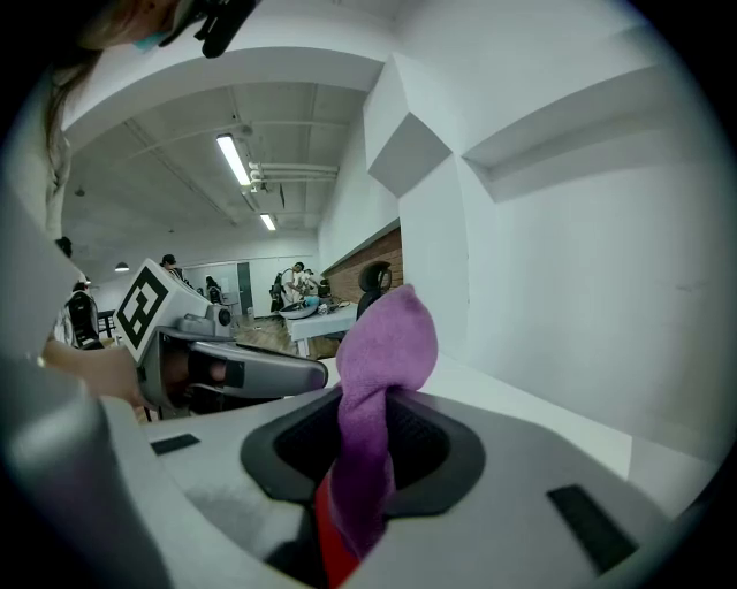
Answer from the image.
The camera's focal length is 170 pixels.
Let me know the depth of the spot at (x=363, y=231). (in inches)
60.0 in

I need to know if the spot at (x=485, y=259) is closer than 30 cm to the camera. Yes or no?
no

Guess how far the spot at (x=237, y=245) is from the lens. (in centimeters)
410.3 cm

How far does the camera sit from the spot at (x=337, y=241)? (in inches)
98.4 in

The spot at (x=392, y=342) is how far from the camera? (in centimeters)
10.2 cm

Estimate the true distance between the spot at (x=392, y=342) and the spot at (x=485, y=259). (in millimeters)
578 mm

